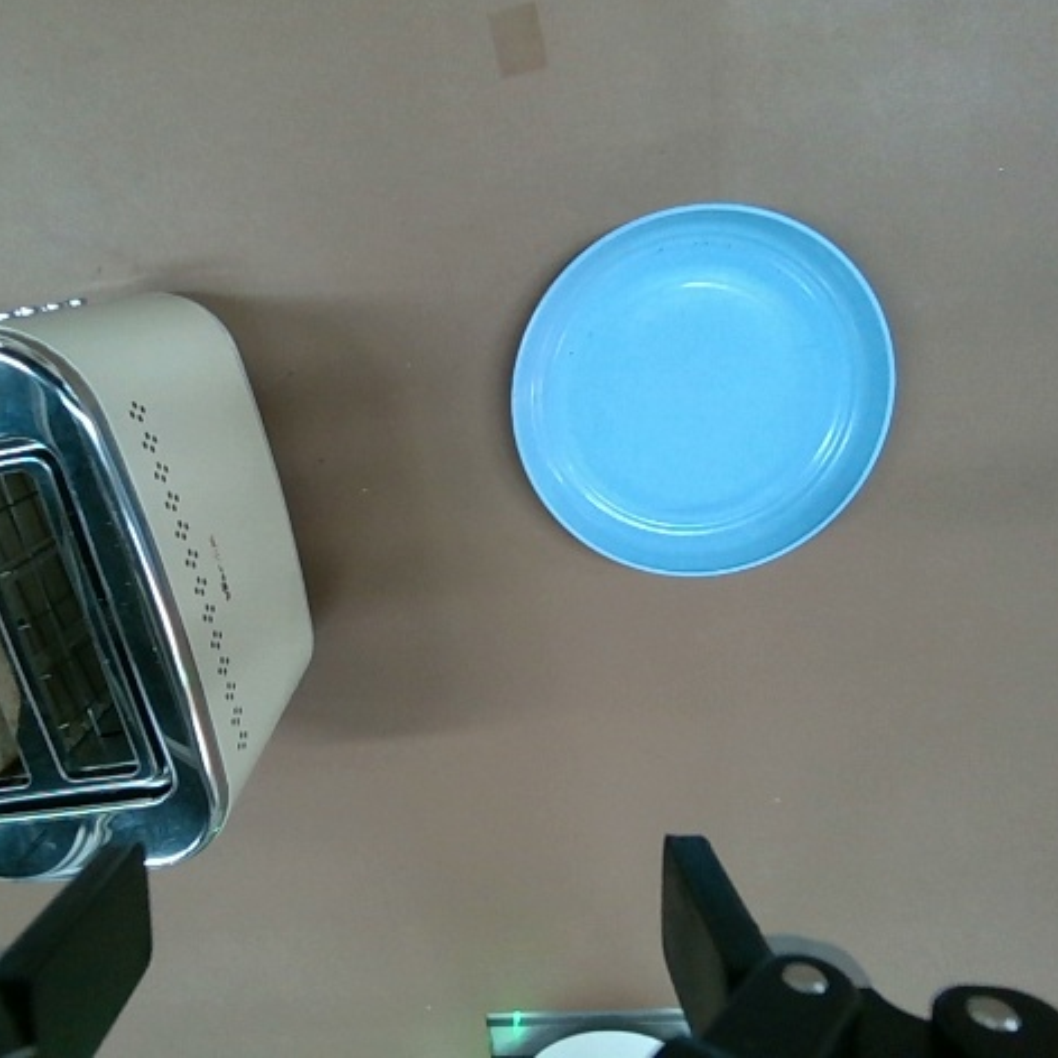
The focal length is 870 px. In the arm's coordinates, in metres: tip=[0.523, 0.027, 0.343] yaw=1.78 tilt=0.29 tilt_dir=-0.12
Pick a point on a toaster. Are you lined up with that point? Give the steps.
Toaster: at (202, 545)
Going straight down, the gripper lands at: (506, 420)
Offset right in the picture ≈ -0.129 m
Offset up in the picture ≈ -0.026 m
Picture right, in the arm's axes = (cos(yaw), sin(yaw)) = (cos(1.78), sin(1.78)) = (-0.208, 0.978)
Picture up, in the arm's axes = (-sin(yaw), cos(yaw)) = (-0.978, -0.208)
Move = offset right · picture right + offset up · picture up = -0.129 · (-0.208, 0.978) + (-0.026) · (-0.978, -0.208) = (0.052, -0.121) m
Goal = tip + move = (0.523, 0.027) + (0.052, -0.121) = (0.575, -0.094) m
Length of the move = √(0.052² + (-0.121)²) = 0.132 m
Lined up (within 0.02 m)? 0.132 ≥ 0.02, so no
